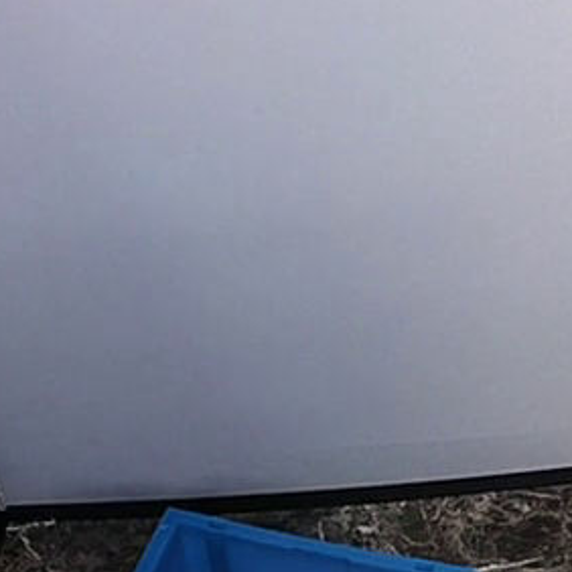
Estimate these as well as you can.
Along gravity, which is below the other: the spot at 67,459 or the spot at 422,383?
The spot at 67,459
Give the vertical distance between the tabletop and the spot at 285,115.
Approx. 328 mm
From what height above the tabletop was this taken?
Approx. 461 mm
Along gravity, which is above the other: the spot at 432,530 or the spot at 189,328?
The spot at 189,328
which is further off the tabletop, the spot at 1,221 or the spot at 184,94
The spot at 184,94
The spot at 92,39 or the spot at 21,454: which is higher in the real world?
The spot at 92,39
